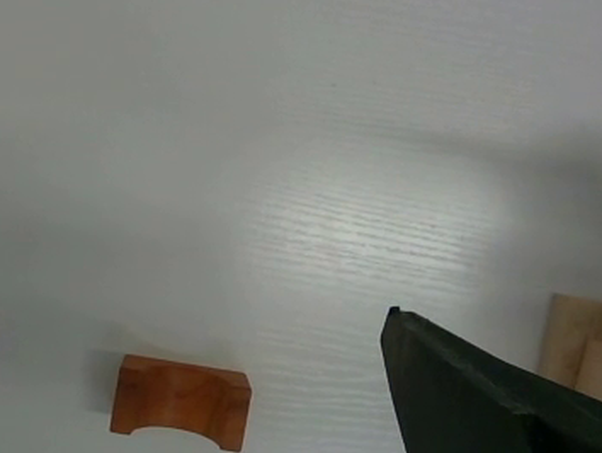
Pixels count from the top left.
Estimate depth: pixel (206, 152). 31 cm.
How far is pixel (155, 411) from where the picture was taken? 29 cm.
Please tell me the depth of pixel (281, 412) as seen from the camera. 32 cm.
